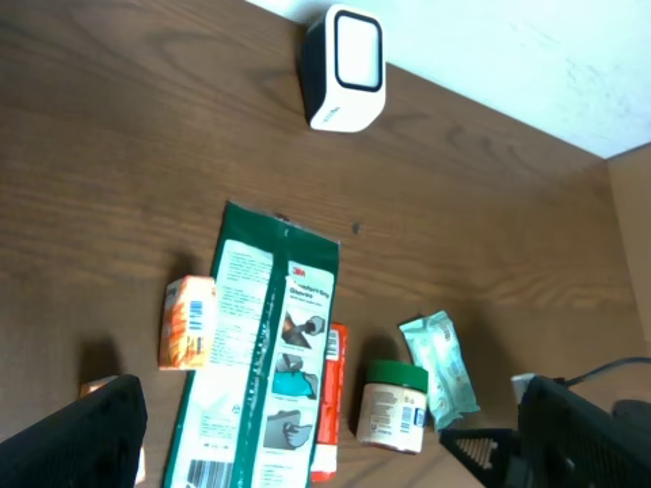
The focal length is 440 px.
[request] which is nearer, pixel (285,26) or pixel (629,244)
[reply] Pixel (285,26).
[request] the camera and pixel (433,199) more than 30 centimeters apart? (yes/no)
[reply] Yes.
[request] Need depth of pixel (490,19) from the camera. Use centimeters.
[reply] Approximately 58.0 centimeters.
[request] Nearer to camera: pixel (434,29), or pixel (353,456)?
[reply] Pixel (353,456).
